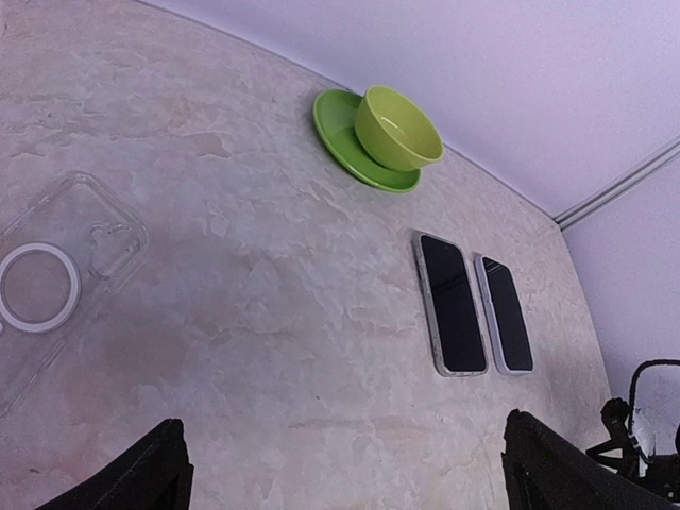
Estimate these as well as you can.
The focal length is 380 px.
[request] depth from camera for point (551, 30)
Give it in m. A rough figure will do.
[reply] That's 0.41 m.
[request] hey which is further back, point (473, 194) or point (444, 282)
[reply] Point (473, 194) lies farther out.
[request] Estimate the distance between the camera and point (147, 272). Give it in m. A rough figure will do.
[reply] About 0.22 m.
[request] Find the depth of point (196, 383). Give it in m. A rough figure will do.
[reply] Approximately 0.20 m.
[request] If I'm looking through this camera, how far away is point (190, 333), in m? A rough figure will do.
[reply] About 0.22 m from the camera.
[request] Estimate how far from the lens point (182, 266) is. Give it in m. A rough figure will do.
[reply] About 0.23 m.
[request] How far does point (147, 272) sit from point (551, 30), in m? A rough figure will do.
[reply] It's about 0.57 m.
